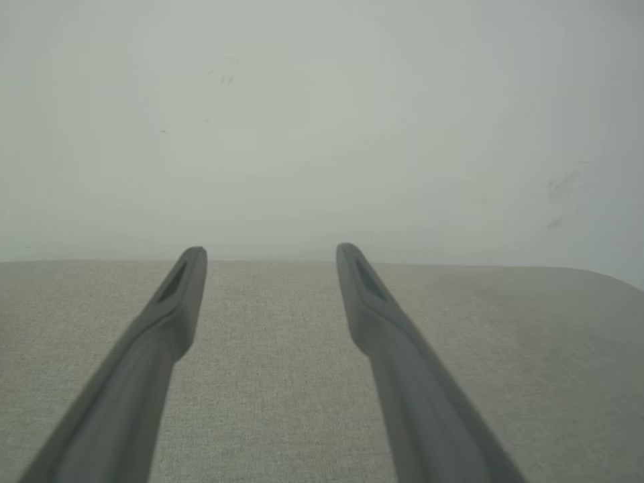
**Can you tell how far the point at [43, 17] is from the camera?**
Looks like 42.2 cm.

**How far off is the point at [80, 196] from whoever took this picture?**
I'd estimate 53.8 cm.

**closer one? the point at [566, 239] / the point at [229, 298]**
The nearer one is the point at [229, 298].

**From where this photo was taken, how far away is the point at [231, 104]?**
Around 53.6 cm.

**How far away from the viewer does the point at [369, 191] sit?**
Approximately 66.1 cm.

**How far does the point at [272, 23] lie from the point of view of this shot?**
Looks like 50.3 cm.

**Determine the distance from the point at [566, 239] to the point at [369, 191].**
That's roughly 52.2 cm.

